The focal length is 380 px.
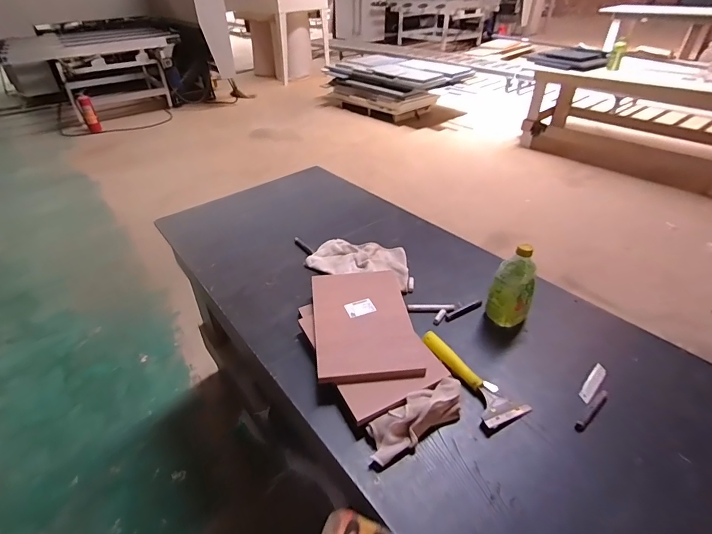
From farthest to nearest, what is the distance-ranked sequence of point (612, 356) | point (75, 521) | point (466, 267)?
point (75, 521) > point (466, 267) > point (612, 356)

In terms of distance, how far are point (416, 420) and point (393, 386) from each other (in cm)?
7.3

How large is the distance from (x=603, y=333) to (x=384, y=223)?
0.635 m

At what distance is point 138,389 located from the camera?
1.653 meters

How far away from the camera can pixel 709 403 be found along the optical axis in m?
0.735

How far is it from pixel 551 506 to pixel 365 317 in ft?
1.392

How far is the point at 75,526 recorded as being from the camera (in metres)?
1.237

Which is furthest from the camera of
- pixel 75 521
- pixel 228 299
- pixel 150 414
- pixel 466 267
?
pixel 150 414

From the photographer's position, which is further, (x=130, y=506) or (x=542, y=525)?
(x=130, y=506)

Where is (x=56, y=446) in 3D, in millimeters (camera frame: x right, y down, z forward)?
(-1167, 699, 1440)

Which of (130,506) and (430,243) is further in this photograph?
(130,506)

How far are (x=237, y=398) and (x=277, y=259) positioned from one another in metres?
0.751

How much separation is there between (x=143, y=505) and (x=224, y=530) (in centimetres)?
31.5

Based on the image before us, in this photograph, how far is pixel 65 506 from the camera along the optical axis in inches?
50.35

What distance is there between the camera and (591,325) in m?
0.880

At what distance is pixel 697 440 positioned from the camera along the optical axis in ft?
2.276

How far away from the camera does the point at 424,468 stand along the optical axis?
0.639 metres

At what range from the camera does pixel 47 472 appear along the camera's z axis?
1.358 metres

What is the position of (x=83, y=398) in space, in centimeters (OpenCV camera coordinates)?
(-117.9, 57.0, 159.4)

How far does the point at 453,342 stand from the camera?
2.813 ft

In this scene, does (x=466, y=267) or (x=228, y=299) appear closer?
(x=228, y=299)

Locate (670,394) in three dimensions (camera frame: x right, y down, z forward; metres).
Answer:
(0.569, 0.231, 0.748)

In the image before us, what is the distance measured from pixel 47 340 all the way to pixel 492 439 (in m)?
2.151
